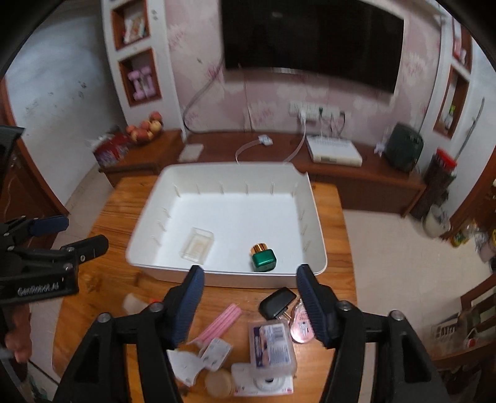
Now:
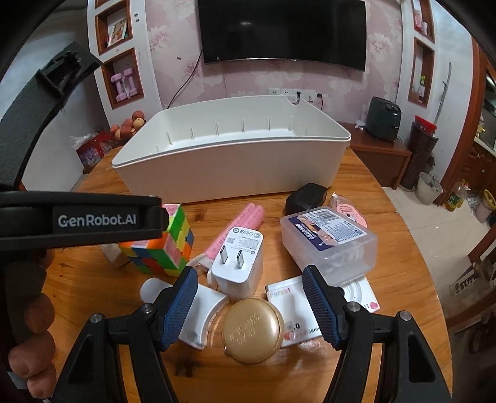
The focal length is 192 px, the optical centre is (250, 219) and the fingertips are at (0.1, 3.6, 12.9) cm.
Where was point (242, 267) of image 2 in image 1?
[216, 363]
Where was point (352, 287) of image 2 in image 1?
[278, 379]
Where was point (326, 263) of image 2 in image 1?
[259, 374]
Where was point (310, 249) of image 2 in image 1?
[254, 363]
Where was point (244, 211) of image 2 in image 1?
[227, 310]
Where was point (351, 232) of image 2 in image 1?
[282, 357]
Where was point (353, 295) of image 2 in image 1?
[277, 383]
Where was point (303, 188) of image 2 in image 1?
[277, 295]
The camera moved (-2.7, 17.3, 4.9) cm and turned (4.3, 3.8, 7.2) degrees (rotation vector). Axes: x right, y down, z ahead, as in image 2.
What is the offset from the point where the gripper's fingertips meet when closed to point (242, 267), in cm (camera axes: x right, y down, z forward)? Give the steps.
In image 1: (216, 363)
Lens distortion: too large to triangulate
Estimated depth ~ 12.8 cm
Right of the camera = (x - centre x) * depth / focal length = (242 - 250) * 12.8 / 192 = -0.5 cm
Down from the camera = (y - centre y) * depth / focal length = (267 - 219) * 12.8 / 192 = 3.2 cm
From the fingertips = (right, down, depth) - fingertips = (-0.5, 3.2, 12.8) - (0.1, 3.6, 12.9) = (-0.6, -0.4, -0.1) cm
If I closed now, would that point be between the fingertips? yes
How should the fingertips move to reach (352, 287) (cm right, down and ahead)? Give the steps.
In image 1: (278, 379)
Lens distortion: too large to triangulate
Estimated depth ~ 13.2 cm
Right of the camera ~ 8.2 cm
Down from the camera ~ 5.5 cm
From the fingertips = (right, down, depth) - fingertips = (8.2, 5.5, 13.2) - (0.1, 3.6, 12.9) = (8.1, 1.9, 0.3) cm
If I closed now, would that point be between the fingertips? no
